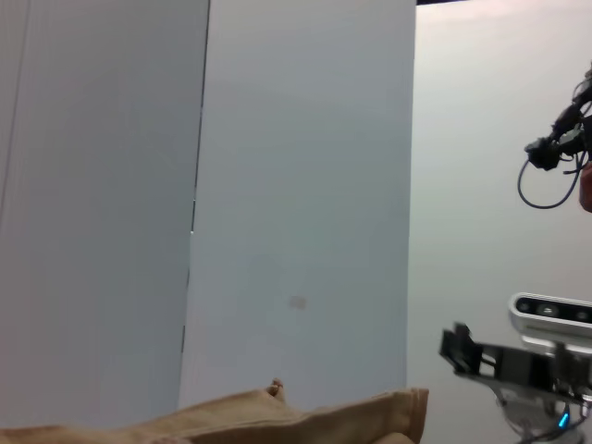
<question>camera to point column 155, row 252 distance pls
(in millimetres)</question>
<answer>961mm</answer>
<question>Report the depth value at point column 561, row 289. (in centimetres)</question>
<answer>212.2cm</answer>
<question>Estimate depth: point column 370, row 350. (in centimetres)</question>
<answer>107.1cm</answer>
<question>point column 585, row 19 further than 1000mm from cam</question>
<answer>yes</answer>
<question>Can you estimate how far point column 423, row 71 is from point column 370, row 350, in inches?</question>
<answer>77.5in</answer>
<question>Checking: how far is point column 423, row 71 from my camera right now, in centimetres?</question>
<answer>271.3cm</answer>
